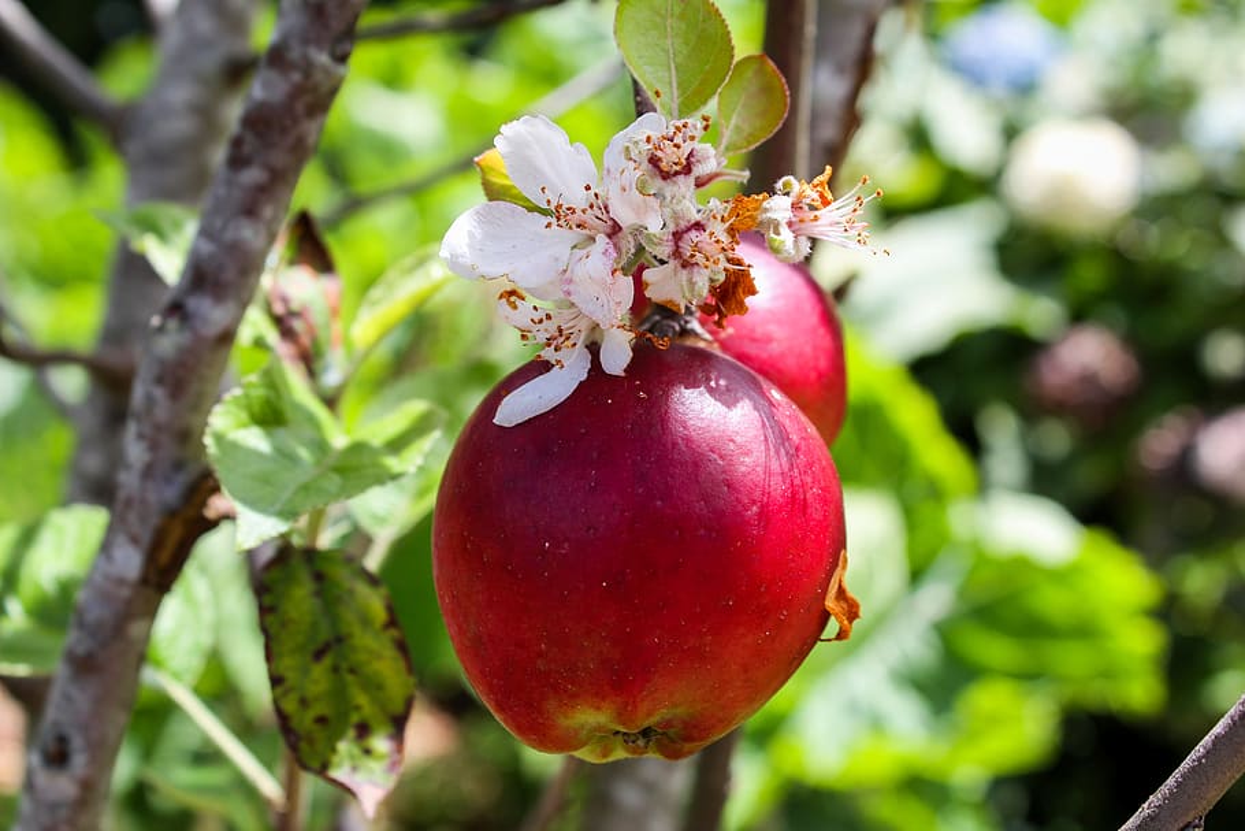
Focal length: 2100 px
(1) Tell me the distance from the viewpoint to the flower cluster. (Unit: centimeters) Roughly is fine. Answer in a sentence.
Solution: The flower cluster lies at roughly 37 cm from the camera.
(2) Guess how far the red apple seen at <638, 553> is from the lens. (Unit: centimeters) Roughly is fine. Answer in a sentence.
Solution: The depth at the red apple seen at <638, 553> is 35 cm.
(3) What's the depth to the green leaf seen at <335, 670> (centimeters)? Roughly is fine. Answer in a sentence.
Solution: The estimated depth of the green leaf seen at <335, 670> from the camera is 45 cm.
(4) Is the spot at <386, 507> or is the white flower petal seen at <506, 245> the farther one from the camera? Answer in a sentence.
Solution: Given the spot at <386, 507> and the white flower petal seen at <506, 245>, the farther one from the lens is the spot at <386, 507>.
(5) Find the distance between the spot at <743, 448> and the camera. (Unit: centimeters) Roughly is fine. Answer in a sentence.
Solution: The estimated depth of the spot at <743, 448> from the camera is 36 cm.
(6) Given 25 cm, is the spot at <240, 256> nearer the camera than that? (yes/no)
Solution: No.
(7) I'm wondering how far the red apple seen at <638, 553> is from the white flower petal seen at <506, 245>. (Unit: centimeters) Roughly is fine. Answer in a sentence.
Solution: The distance separating the white flower petal seen at <506, 245> and the red apple seen at <638, 553> is roughly 6 cm.
